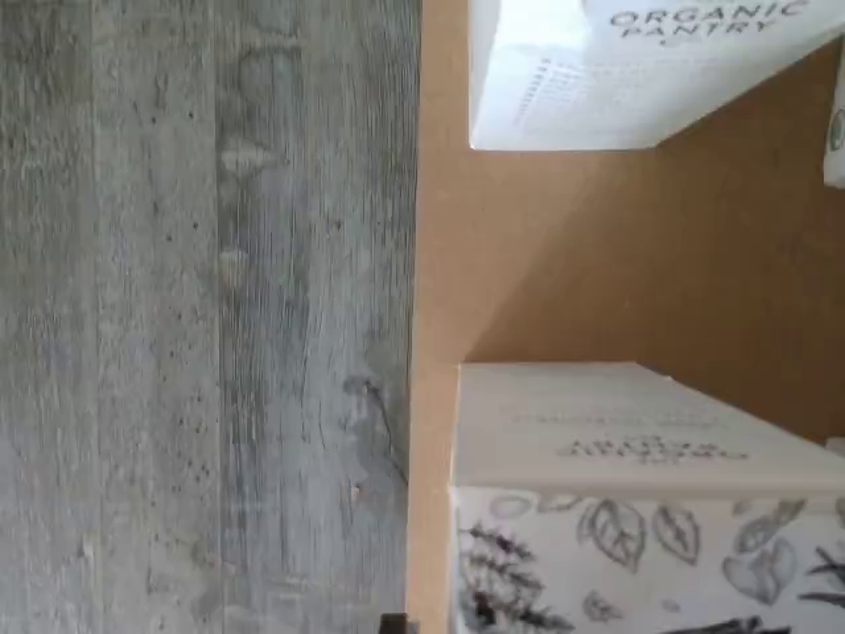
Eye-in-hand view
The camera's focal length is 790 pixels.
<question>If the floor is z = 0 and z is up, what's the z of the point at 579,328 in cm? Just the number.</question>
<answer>7.4</answer>
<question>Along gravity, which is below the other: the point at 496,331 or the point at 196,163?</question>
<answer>point at 196,163</answer>
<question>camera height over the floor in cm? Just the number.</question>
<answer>36.5</answer>
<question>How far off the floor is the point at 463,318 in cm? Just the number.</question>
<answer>7.1</answer>
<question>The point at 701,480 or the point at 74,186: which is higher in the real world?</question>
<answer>point at 701,480</answer>
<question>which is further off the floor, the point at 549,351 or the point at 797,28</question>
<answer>point at 797,28</answer>
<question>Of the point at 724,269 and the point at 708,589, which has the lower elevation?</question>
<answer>point at 724,269</answer>
